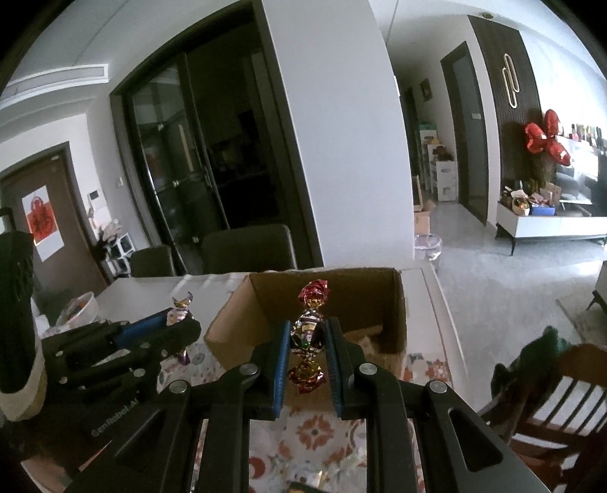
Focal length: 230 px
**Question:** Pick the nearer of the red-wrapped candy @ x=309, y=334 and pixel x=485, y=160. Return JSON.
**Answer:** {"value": "red-wrapped candy @ x=309, y=334"}

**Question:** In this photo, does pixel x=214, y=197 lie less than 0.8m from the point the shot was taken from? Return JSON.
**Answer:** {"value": false}

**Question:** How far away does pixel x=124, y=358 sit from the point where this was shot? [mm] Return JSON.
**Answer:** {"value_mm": 87}

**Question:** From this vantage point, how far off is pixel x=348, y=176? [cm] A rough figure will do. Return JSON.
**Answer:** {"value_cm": 122}

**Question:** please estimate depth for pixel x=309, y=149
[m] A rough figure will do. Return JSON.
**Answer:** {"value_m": 1.18}

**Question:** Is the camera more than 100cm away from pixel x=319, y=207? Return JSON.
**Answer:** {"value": true}

